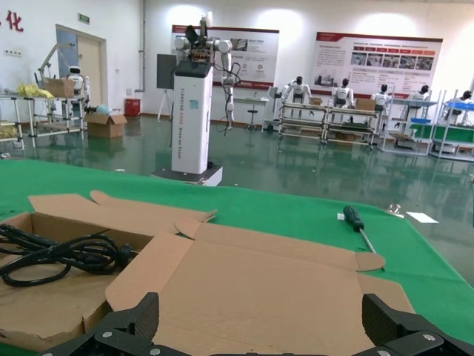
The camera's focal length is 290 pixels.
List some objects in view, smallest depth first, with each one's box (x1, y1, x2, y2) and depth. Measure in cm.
- open cardboard box: [0, 194, 213, 351], 33.1 cm
- open cardboard box: [17, 191, 413, 355], 33.5 cm
- black coiled cable: [0, 224, 133, 287], 42.0 cm
- screwdriver: [343, 205, 377, 254], 65.1 cm
- white mobile robot: [155, 13, 240, 185], 257.0 cm
- metal cart: [0, 95, 24, 150], 398.1 cm
- humanoid robot: [67, 66, 90, 116], 495.6 cm
- metal cart: [430, 90, 474, 162], 523.3 cm
- humanoid robot: [443, 90, 473, 125], 527.9 cm
- green exit sign: [78, 13, 90, 24], 547.6 cm
- humanoid robot: [371, 84, 390, 132], 604.2 cm
- humanoid robot: [395, 85, 430, 136], 604.9 cm
- wall poster: [310, 32, 443, 98], 612.5 cm
- metal cart: [379, 98, 439, 156], 618.7 cm
- humanoid robot: [330, 79, 354, 108], 622.7 cm
- humanoid robot: [282, 76, 311, 119], 628.0 cm
- wall poster: [171, 25, 279, 90], 651.2 cm
- metal cart: [278, 103, 327, 144], 653.4 cm
- red box: [124, 99, 141, 117], 681.4 cm

